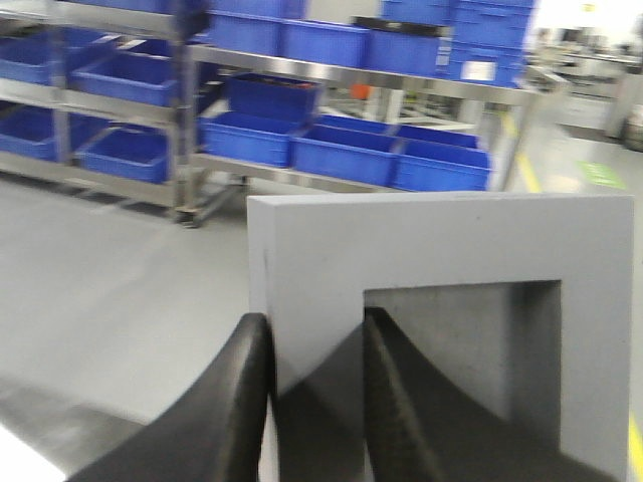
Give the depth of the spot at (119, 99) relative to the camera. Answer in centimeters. I'd say 243.0 centimeters.
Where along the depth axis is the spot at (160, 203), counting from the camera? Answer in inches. I'd say 100.8 inches.
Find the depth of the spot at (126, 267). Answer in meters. Estimated at 2.117 meters.
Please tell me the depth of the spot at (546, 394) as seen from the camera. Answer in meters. About 0.133 meters from the camera.
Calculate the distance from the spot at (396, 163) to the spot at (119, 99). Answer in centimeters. Roughly 137.4 centimeters.
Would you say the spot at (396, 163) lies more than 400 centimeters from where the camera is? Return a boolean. false
